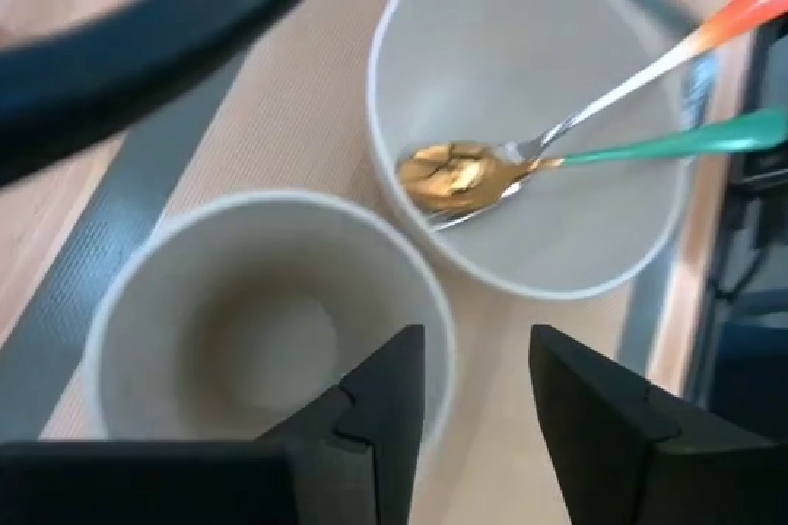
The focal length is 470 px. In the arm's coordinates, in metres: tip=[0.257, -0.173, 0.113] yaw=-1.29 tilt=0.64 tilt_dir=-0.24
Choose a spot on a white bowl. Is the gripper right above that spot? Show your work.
White bowl: at (488, 66)
Going straight down, the gripper lands at: (366, 356)
Gap right in the image ≈ 0.054 m
Gap up in the image ≈ 0.151 m
Image right, in the arm's axes = (cos(yaw), sin(yaw)) = (cos(-1.29), sin(-1.29)) = (0.277, -0.961)
Image up, in the arm's axes = (-sin(yaw), cos(yaw)) = (0.961, 0.277)
Move = gap right * image right + gap up * image up = 0.054 * (0.277, -0.961) + 0.151 * (0.961, 0.277) = (0.160, -0.010) m
New position = tip + move = (0.257, -0.173) + (0.160, -0.010) = (0.417, -0.183) m
Distance to move = sqrt(0.160^2 + (-0.010)^2) = 0.160 m
Lined up (within 0.02 m)? 0.160 >= 0.02, so no
